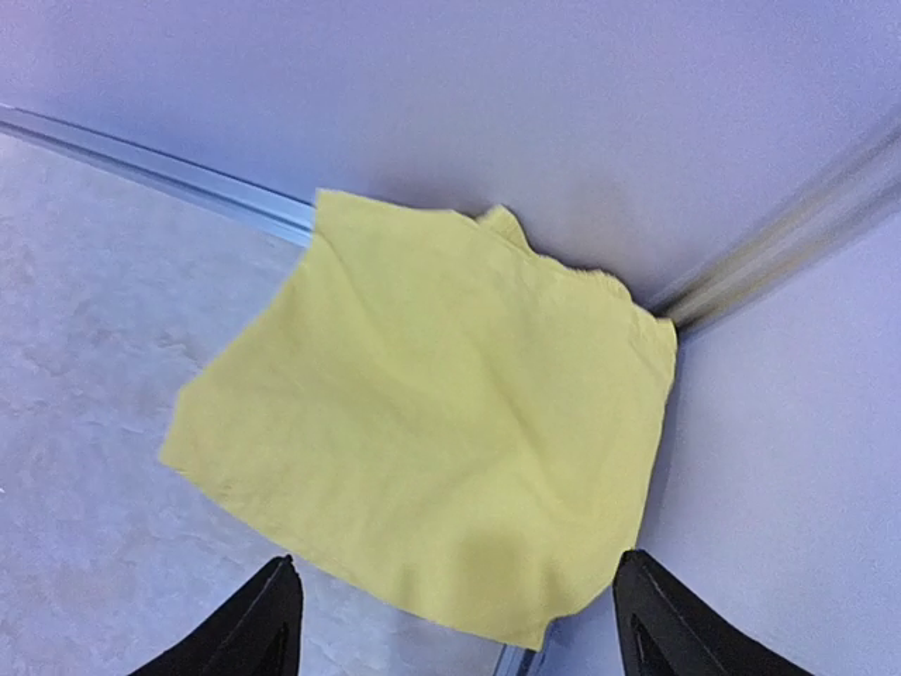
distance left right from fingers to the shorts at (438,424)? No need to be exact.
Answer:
left 9 millimeters
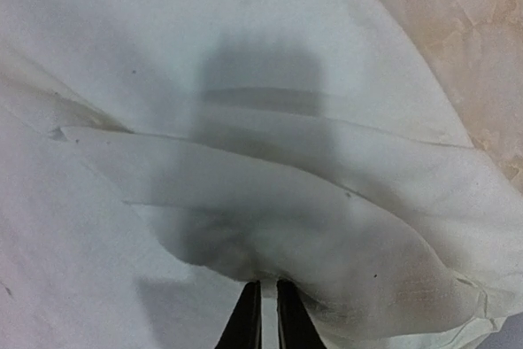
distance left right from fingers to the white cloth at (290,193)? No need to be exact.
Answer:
right 7 millimeters
